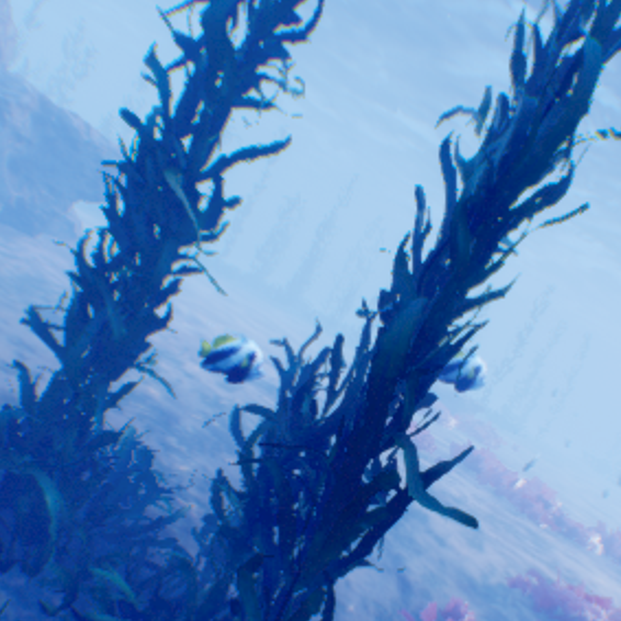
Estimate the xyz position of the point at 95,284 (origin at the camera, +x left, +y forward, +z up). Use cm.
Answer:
(170, 610, 13)

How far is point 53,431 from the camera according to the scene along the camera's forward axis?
6.39 m

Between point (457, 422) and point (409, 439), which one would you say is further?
point (457, 422)

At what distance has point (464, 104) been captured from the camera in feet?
114

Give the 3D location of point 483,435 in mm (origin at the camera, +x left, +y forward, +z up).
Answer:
(-6695, 25865, -4872)

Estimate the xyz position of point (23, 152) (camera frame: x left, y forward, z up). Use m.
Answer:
(6.52, 18.41, 3.37)

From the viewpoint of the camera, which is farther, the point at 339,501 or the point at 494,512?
the point at 494,512

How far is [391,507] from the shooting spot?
4.07 metres

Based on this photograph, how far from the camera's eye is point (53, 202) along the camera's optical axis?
747 inches

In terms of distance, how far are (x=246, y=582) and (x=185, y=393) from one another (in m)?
7.58

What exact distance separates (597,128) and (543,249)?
27.8m

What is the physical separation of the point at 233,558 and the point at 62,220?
16.8m

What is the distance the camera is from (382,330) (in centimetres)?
446

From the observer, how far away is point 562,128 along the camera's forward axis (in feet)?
12.7

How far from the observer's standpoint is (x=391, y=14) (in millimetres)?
30032

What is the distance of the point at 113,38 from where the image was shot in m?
77.1

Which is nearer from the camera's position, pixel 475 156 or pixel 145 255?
pixel 475 156

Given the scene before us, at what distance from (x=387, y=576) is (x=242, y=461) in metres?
5.48

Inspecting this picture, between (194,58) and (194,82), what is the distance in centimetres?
50

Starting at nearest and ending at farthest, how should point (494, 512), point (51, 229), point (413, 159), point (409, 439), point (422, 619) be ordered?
point (409, 439)
point (422, 619)
point (494, 512)
point (51, 229)
point (413, 159)

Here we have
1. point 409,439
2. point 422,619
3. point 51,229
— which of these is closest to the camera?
point 409,439

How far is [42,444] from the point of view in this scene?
248 inches

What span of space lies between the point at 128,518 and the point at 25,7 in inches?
3789
